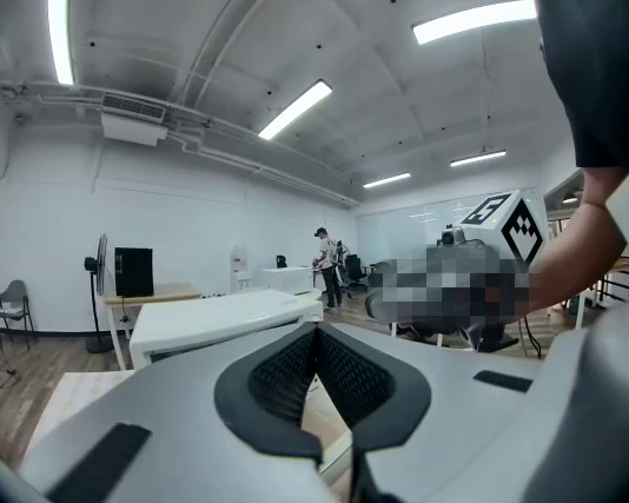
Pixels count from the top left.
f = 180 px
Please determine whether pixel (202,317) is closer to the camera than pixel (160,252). yes
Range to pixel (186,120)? 1.86 m
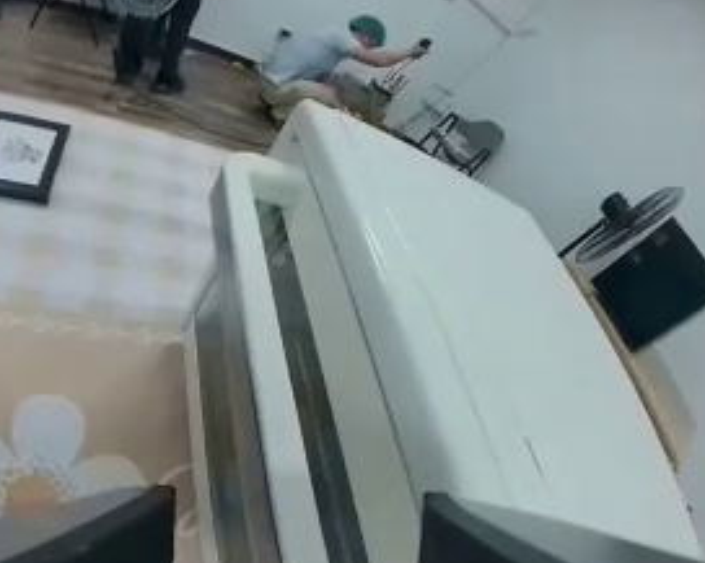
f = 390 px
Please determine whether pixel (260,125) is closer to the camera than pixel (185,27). no
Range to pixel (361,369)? 0.15 m
